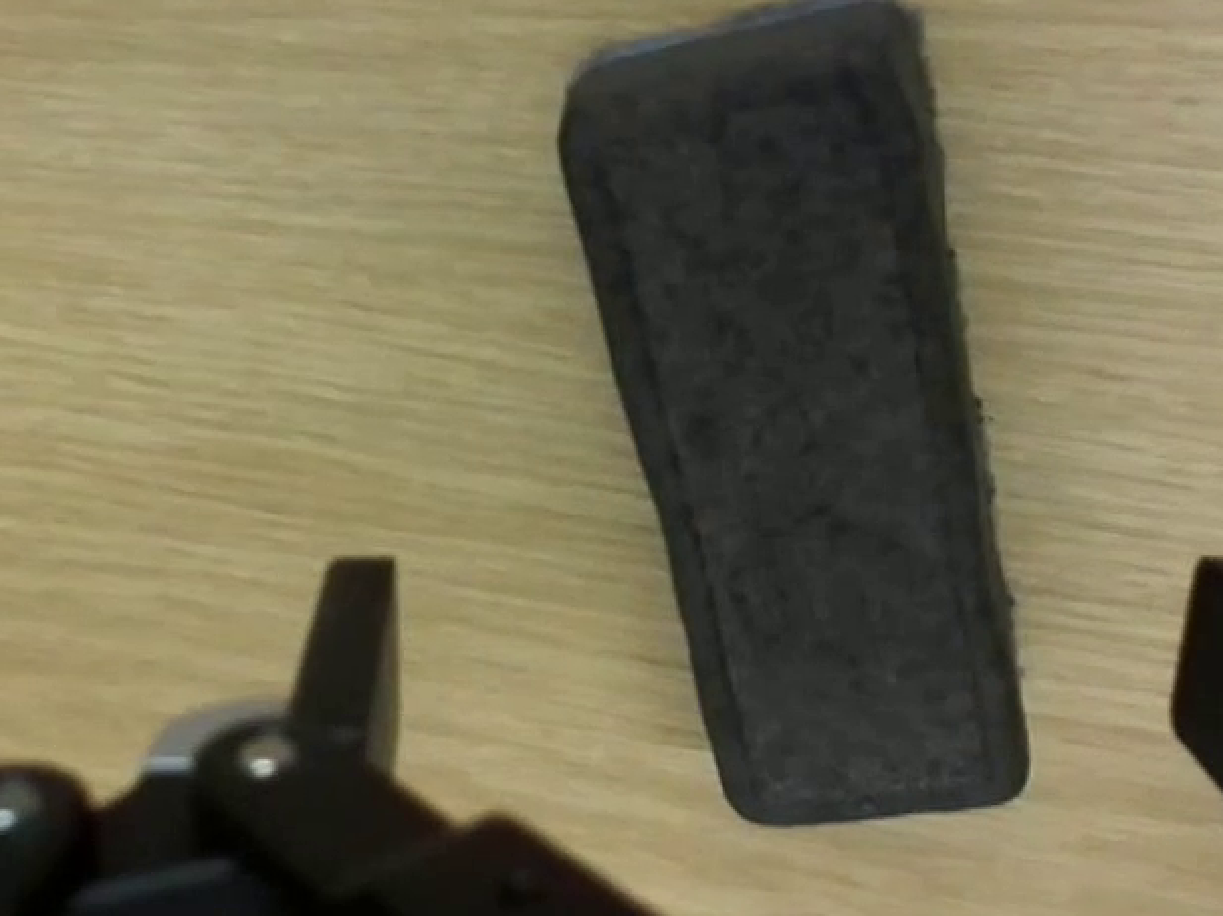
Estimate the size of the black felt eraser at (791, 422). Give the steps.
True span ≈ 13.2 cm
Edge pixels: (729, 19), (853, 817)
Span in the image = √((853 - 729)² + (817 - 19)²) = 808 px
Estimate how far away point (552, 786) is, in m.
0.285
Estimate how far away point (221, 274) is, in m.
0.248
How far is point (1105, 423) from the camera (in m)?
0.229
